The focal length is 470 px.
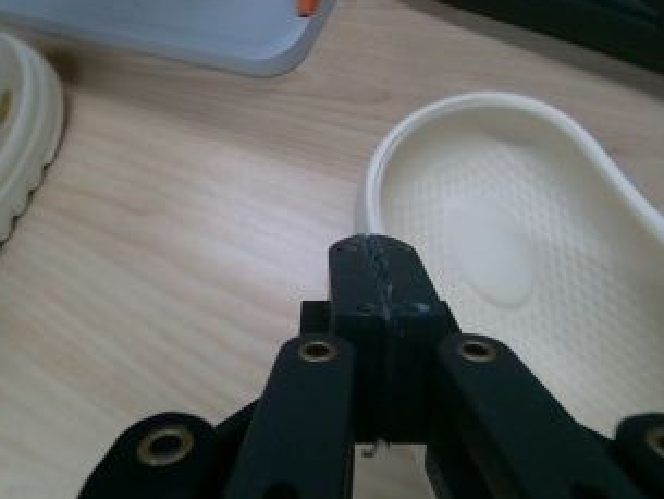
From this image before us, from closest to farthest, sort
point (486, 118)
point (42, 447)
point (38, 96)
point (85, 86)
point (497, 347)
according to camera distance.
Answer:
point (497, 347) → point (486, 118) → point (42, 447) → point (38, 96) → point (85, 86)

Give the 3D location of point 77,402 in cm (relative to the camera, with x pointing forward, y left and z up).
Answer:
(19.9, 10.9, -6.5)

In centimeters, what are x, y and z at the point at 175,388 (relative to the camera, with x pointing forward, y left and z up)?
(19.2, 6.4, -5.7)

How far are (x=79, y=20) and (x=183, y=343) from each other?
21.2 centimetres

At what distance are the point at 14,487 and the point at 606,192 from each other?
247mm

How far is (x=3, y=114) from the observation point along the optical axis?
227mm

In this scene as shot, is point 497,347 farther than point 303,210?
No

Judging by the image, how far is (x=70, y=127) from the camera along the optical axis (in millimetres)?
260

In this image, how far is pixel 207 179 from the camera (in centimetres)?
22.6

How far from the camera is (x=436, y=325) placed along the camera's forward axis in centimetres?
7.8

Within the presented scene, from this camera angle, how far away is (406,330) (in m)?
0.08

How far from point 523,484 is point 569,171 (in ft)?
0.40

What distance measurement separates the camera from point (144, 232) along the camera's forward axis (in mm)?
223

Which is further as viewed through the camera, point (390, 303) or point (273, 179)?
point (273, 179)

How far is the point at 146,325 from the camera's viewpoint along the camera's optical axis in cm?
20.5

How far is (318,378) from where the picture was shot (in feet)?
0.22

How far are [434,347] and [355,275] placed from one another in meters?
0.02

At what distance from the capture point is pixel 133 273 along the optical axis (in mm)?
216

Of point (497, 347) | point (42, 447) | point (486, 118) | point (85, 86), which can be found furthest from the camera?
point (85, 86)

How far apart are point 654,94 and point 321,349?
194mm

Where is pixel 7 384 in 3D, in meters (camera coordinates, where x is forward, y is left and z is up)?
(0.210, 0.146, -0.061)

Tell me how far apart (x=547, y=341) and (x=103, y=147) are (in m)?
0.23

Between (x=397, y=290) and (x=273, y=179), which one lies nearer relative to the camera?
(x=397, y=290)
